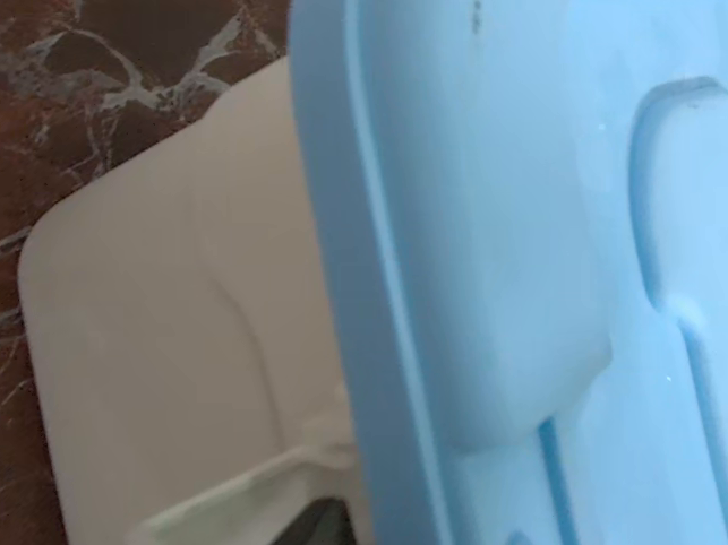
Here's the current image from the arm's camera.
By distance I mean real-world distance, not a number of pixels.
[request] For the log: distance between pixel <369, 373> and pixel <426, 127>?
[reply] They're about 2.6 cm apart.
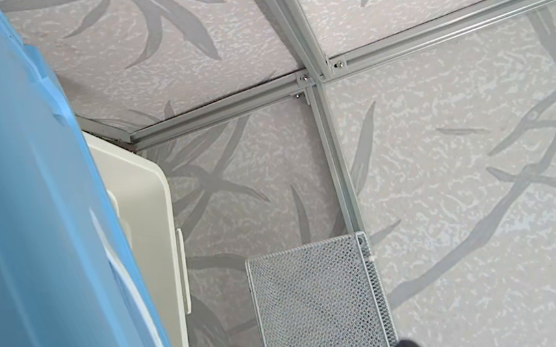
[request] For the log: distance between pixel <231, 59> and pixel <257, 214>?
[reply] They're about 27.7 cm apart.
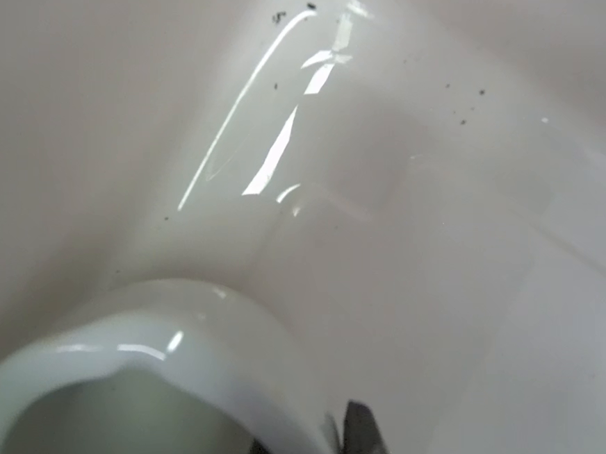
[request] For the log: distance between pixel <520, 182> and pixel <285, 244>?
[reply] They're about 5.7 cm apart.
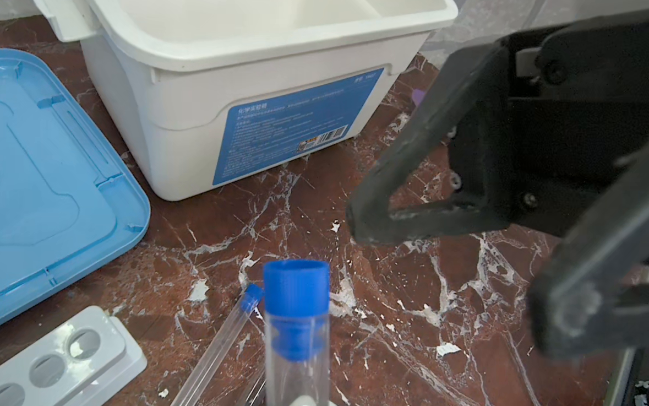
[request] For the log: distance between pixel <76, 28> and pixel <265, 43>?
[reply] They're about 11.9 cm apart.
